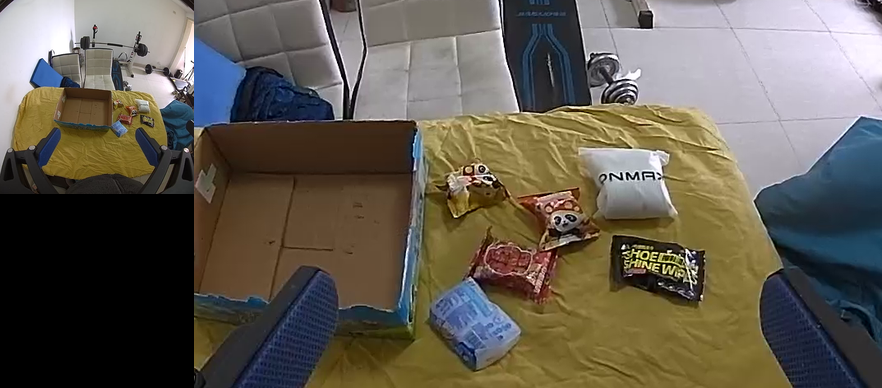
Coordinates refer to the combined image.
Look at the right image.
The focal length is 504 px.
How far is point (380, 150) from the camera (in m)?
0.649
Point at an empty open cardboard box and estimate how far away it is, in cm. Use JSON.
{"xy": [298, 225], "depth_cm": 62.3}
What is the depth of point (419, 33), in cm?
137.3
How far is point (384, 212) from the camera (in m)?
0.651
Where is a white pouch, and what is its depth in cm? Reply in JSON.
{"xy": [633, 194], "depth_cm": 65.8}
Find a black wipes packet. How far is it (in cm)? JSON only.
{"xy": [658, 269], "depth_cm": 60.5}
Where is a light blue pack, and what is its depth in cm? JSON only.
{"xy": [472, 325], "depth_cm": 53.5}
